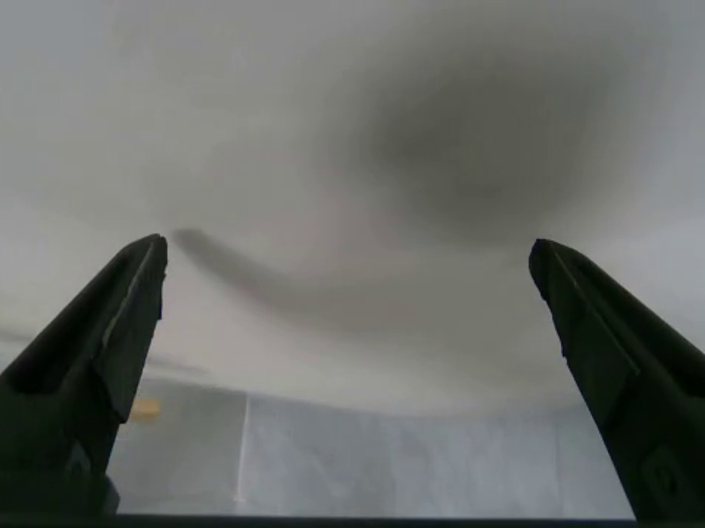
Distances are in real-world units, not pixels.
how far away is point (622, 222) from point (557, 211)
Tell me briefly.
0.030 m or so.
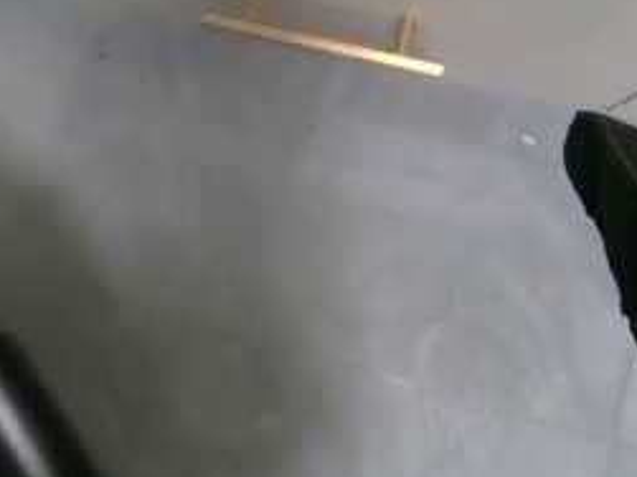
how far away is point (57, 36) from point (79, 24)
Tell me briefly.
0.023 m or so.
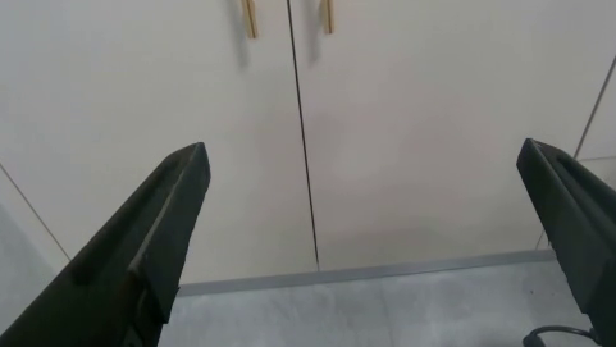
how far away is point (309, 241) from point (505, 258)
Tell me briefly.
0.423 m or so.
